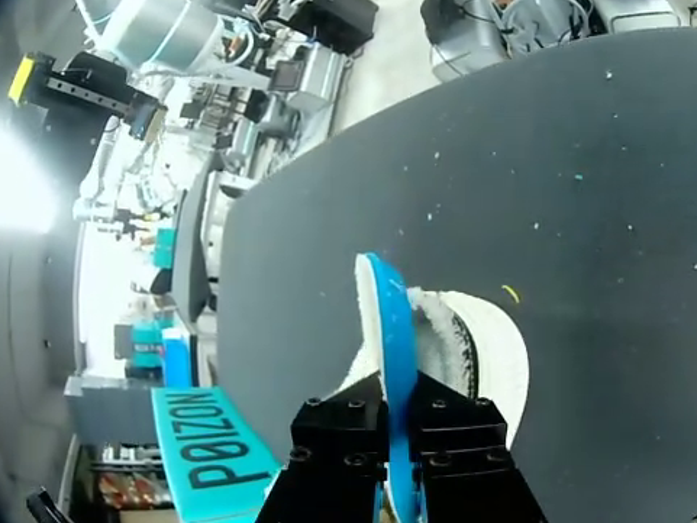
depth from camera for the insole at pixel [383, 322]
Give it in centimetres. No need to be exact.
Relative to the camera, the insole at pixel [383, 322] sits at a depth of 10 centimetres.

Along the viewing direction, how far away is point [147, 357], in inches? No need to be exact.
The depth of point [147, 357] is 58 inches.

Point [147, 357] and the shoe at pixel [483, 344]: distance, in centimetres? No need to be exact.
Measured point to point, point [147, 357] and the shoe at pixel [483, 344] are 192 centimetres apart.

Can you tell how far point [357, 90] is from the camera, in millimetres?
Point [357, 90] has a depth from the camera of 1654 millimetres.

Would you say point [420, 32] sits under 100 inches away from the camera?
Yes.

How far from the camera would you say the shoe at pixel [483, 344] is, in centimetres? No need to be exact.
Relative to the camera, the shoe at pixel [483, 344] sits at a depth of 12 centimetres.

